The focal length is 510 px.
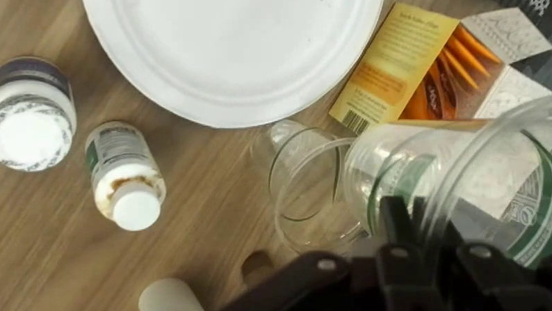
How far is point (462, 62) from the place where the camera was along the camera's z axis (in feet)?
1.247

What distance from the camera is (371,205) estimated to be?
191 millimetres

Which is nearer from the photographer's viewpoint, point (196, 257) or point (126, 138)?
point (126, 138)

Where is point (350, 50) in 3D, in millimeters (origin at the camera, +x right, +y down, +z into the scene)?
(60, -84, 407)

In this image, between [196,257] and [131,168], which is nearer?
[131,168]

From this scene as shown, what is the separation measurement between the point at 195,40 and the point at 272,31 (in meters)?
0.059

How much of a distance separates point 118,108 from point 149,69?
43 mm

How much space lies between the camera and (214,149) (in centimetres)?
41.6

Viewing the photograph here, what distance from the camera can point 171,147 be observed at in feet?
1.316

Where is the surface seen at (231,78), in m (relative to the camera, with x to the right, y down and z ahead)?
(-0.033, -0.059, 0.392)

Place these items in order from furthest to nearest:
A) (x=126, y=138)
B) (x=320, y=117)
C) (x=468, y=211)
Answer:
(x=320, y=117) > (x=126, y=138) > (x=468, y=211)

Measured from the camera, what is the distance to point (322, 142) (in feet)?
1.085

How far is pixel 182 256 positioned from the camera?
446mm

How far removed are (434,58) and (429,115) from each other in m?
0.056

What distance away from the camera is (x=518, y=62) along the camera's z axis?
1.767ft

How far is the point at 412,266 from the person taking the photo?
117 millimetres

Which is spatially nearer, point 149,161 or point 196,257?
point 149,161

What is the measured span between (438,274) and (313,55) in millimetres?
290

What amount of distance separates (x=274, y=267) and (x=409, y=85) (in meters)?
0.222

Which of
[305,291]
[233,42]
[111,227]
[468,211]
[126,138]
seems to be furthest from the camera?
[111,227]

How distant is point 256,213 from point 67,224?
0.152 meters

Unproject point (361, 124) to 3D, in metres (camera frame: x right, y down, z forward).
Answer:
(0.069, -0.024, 0.402)

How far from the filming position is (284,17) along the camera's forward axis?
1.279ft
